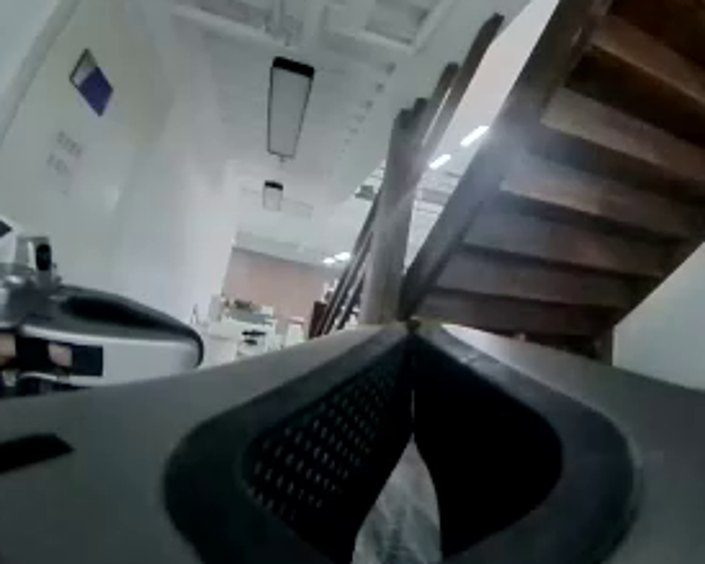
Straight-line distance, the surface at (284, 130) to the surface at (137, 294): 1.24 m.
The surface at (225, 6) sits 1.37 m from the camera.
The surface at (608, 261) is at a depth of 1.49 m.
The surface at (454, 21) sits 1.10 m from the camera.
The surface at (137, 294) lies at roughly 2.12 m from the camera.
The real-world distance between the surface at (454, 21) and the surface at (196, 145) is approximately 1.88 m.
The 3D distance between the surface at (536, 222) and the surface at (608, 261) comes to 0.42 m.
